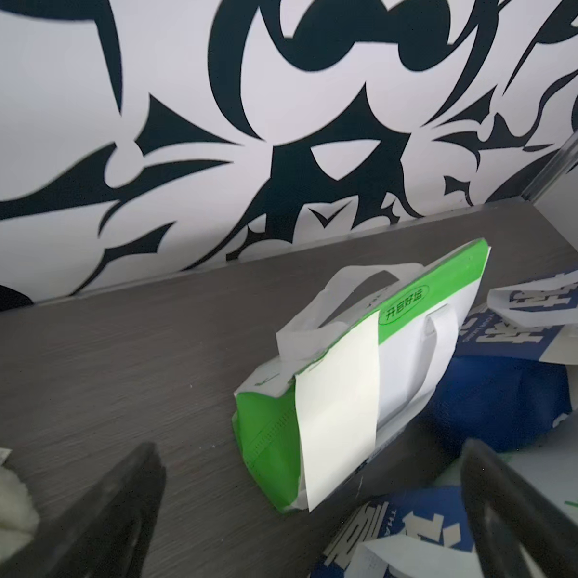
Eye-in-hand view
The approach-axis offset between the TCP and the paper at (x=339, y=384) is 8.9 cm.
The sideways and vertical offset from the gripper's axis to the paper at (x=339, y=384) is 2.1 cm right and 5.7 cm down.
